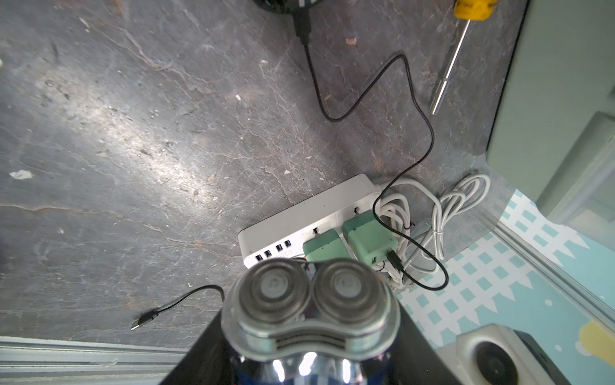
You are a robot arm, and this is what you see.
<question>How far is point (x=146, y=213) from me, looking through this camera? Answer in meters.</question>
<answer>0.170</answer>
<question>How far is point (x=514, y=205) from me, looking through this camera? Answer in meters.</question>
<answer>0.627</answer>
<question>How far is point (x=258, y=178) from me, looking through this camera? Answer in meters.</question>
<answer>0.195</answer>
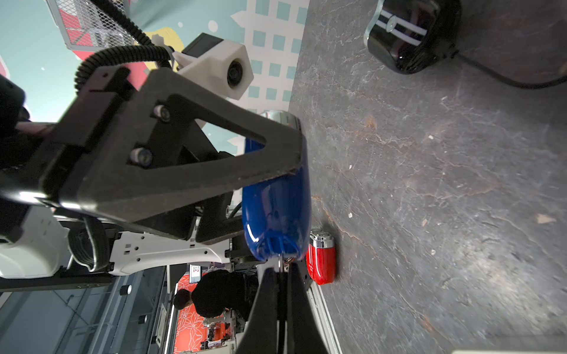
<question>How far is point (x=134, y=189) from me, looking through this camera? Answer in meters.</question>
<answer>0.072</answer>
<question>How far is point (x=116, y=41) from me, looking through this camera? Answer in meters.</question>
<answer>0.336</answer>
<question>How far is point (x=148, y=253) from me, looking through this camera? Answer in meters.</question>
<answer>0.340</answer>
